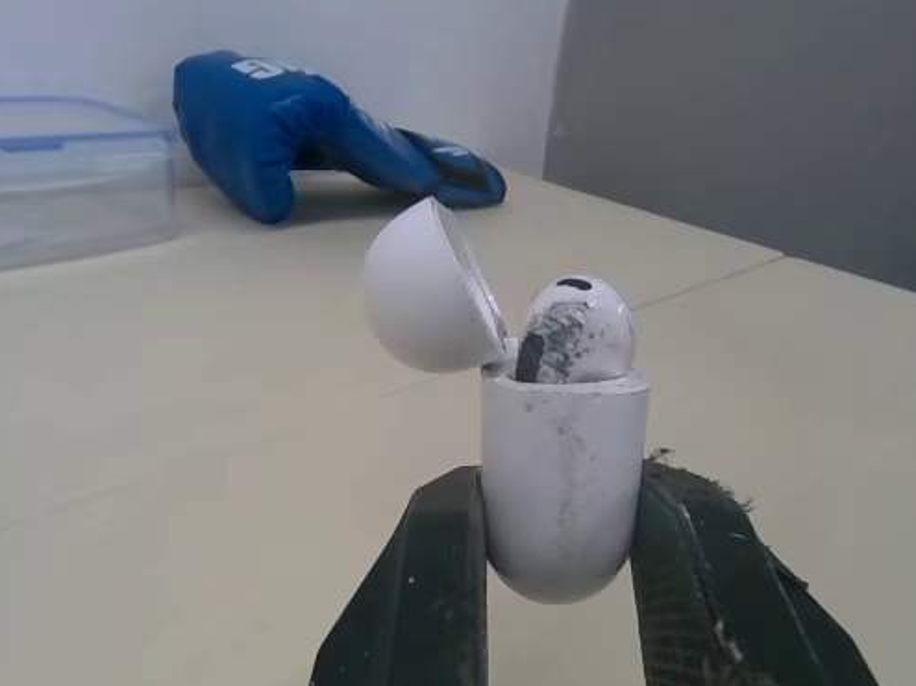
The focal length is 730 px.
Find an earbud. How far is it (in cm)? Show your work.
Location: (578, 335)
Endpoints: (524, 330), (633, 330)
Size in the image = 633 − 524 = 109 px
Physical size ≈ 1.3 cm
Distance from the camera = focal length × physical size ÷ size in the image = 730 × 1.3 ÷ 109 = 8.7 cm
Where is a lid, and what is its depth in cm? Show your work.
Location: (430, 302)
Endpoints: (390, 222), (460, 370)
Size in the image = √((460 − 390)² + (370 − 222)²) = 164 px
Physical size ≈ 1.9 cm
Distance from the camera = focal length × physical size ÷ size in the image = 730 × 1.9 ÷ 164 = 8.5 cm
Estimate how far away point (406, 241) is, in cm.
8.2
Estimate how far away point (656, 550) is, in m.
0.078
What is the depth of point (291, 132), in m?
0.566
